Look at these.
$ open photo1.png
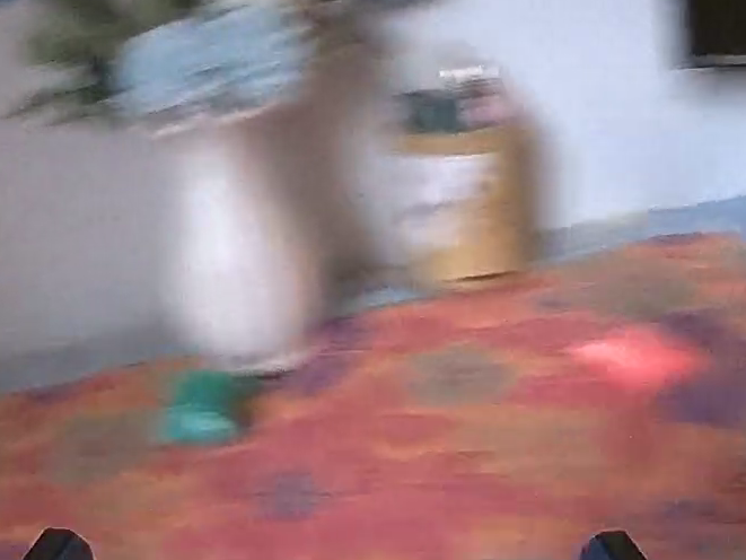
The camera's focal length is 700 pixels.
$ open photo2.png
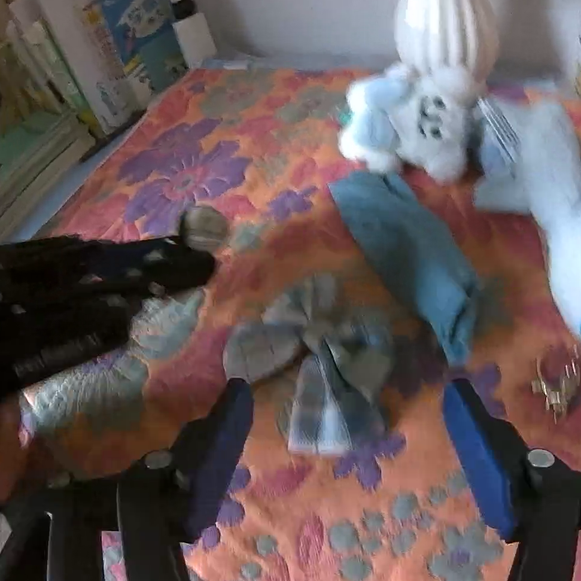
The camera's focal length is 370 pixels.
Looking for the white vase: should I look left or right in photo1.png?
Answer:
Left
